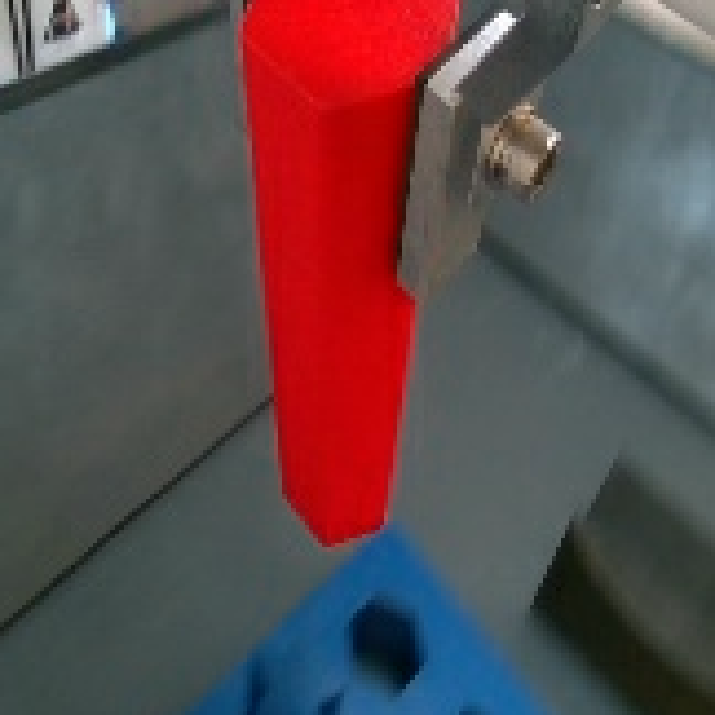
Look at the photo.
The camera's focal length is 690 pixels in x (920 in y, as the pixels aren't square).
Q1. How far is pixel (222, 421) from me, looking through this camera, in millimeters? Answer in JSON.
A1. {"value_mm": 494}

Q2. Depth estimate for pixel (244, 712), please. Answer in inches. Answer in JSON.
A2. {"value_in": 13.7}

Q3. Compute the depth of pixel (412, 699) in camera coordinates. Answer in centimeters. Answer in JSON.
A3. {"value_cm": 36.9}

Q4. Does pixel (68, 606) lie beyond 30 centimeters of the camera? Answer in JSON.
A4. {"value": true}

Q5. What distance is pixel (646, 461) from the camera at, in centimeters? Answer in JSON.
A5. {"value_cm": 55.8}

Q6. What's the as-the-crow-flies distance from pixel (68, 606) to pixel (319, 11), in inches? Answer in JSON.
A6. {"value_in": 14.8}

